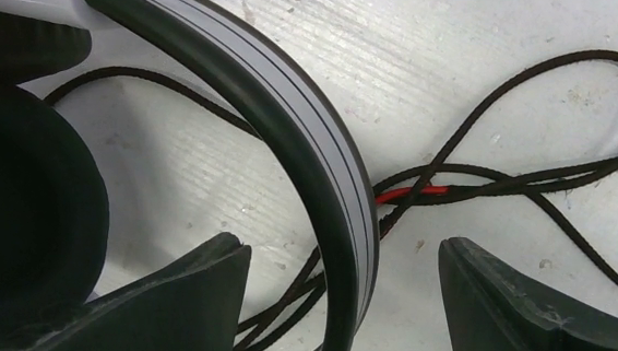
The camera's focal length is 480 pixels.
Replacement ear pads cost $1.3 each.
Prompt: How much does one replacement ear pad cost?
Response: One replacement ear pad costs $1.3.

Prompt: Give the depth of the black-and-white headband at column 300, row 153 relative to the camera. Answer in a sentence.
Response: I'd estimate 101mm.

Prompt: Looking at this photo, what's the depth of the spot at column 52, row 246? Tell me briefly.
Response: 183mm or so.

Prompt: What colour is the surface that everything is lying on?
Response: The surface is white, with some small marks on it.

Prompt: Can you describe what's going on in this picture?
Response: A pair of headphones with a curved black and pale grey band lies on a scuffed white surface. A dark braided cable with a small red section runs beneath and beside the band. Two dark gripper fingers reach in from the bottom of the view.

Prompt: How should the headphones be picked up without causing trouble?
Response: Gently by the band, keeping the cable free.

